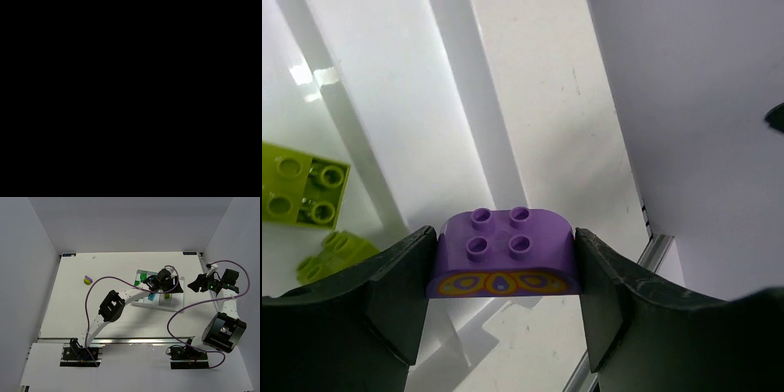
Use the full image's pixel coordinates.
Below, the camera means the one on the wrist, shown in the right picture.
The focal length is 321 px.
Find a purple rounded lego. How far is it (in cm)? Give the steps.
Pixel: (503, 254)
Endpoints: (436, 254), (573, 250)
Span in the image = sqrt((573 - 436)^2 + (254 - 250)^2) = 137 px
Actual span ≈ 5.4 cm
Depth = focal length * actual span / span in the image = 321 * 5.4 / 137 = 12.7 cm
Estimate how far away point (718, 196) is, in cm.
41.2
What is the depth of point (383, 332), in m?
0.089
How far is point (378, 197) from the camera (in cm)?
17.4
